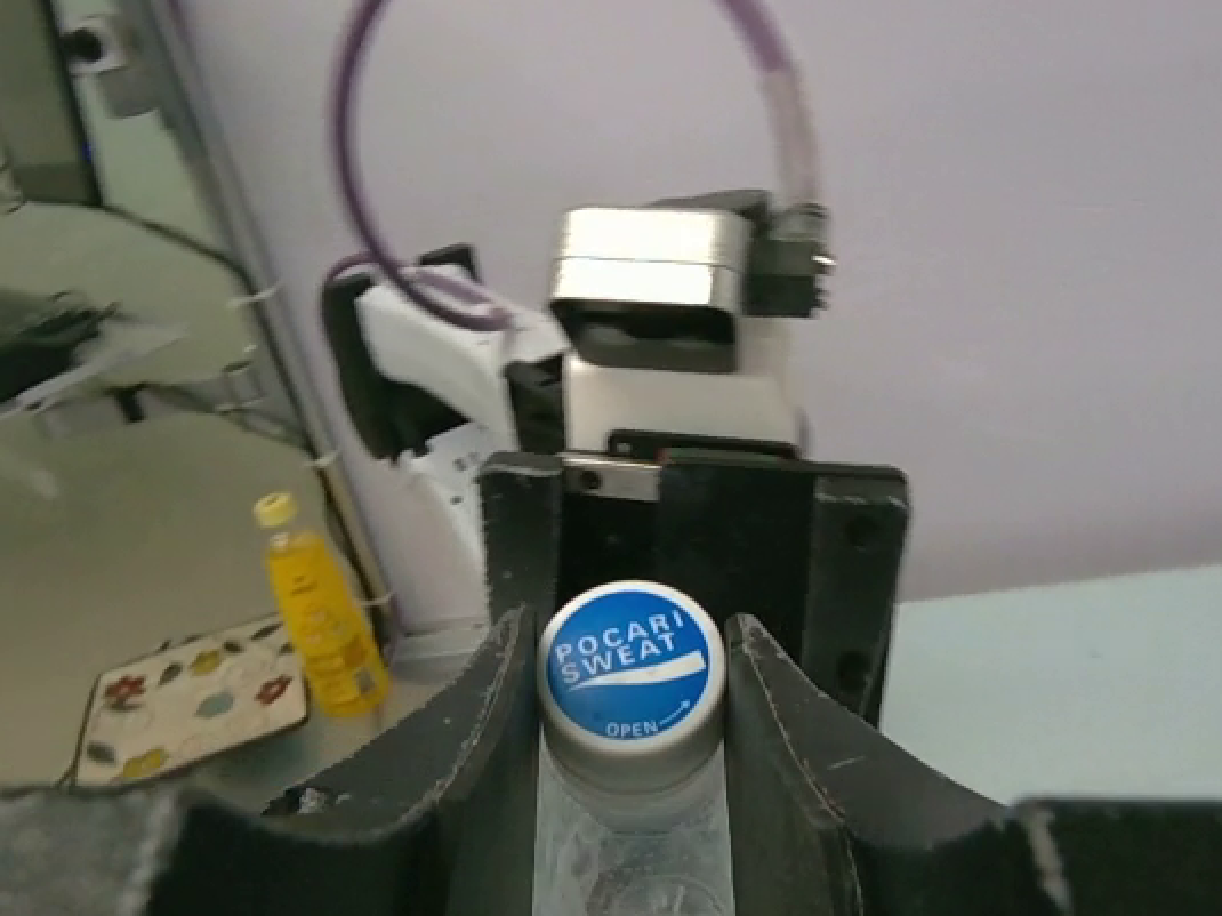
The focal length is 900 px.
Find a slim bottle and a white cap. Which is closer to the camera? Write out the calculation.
Slim bottle: pixel (327, 629), depth ≈ 79.4 cm
White cap: pixel (631, 656), depth ≈ 11.8 cm
Comparison: 11.8 < 79.4
Closer to the camera: white cap
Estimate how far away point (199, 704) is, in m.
0.870
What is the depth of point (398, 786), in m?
0.079
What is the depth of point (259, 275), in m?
0.739
